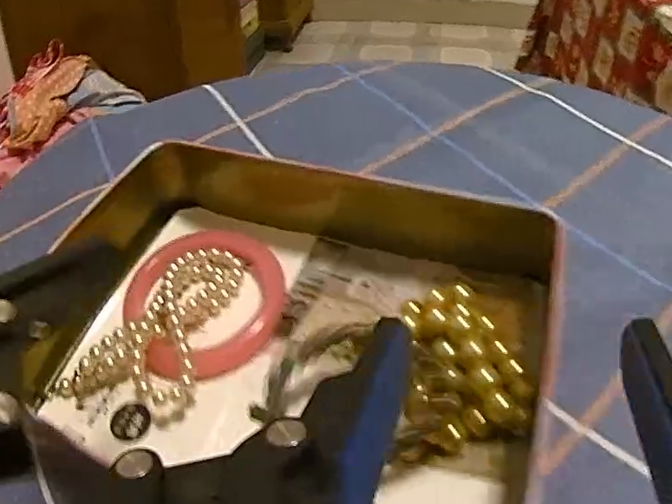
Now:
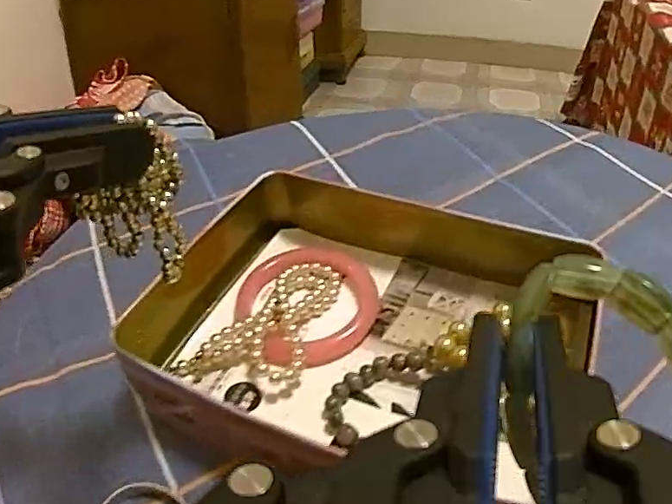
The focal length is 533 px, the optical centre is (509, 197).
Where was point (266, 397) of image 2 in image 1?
[156, 421]
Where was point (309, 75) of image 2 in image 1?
[254, 44]
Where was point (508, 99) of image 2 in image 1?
[458, 57]
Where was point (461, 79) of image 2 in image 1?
[411, 40]
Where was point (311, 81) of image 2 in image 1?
[255, 50]
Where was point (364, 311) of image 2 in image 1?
[269, 306]
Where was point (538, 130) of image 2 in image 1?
[482, 80]
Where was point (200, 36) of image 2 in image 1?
[135, 9]
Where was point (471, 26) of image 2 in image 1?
out of view
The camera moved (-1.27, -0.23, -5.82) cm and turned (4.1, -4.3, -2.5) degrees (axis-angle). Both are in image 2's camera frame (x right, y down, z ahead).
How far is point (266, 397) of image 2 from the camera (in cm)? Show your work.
In image 1: (156, 421)
Lens distortion: too large to triangulate
Depth ≈ 21.8 cm
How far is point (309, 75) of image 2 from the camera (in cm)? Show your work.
In image 1: (254, 44)
Lens distortion: too large to triangulate
Depth ≈ 179.7 cm
